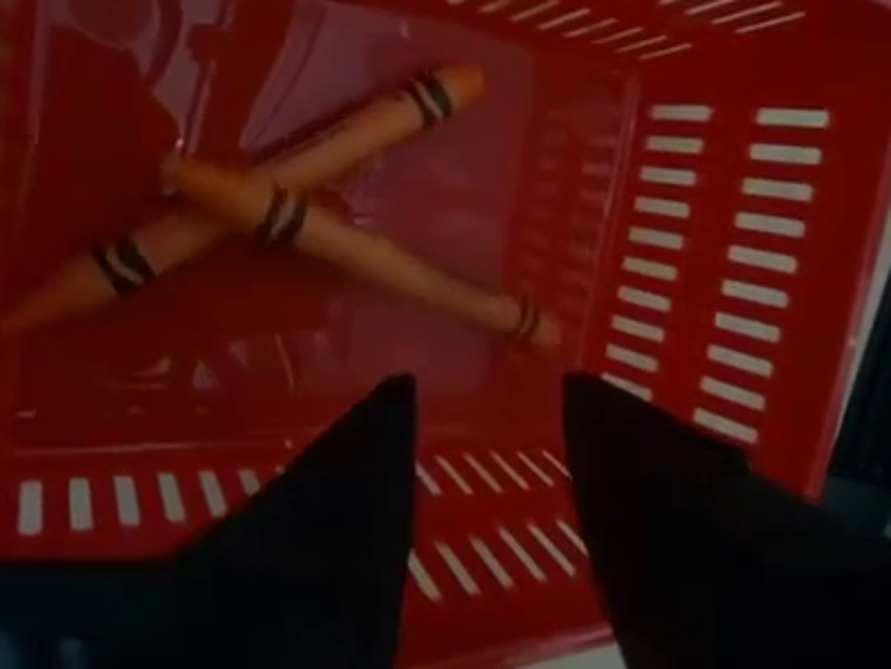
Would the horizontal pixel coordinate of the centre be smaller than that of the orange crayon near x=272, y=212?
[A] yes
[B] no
[B]
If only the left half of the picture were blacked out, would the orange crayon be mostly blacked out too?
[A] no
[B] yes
[B]
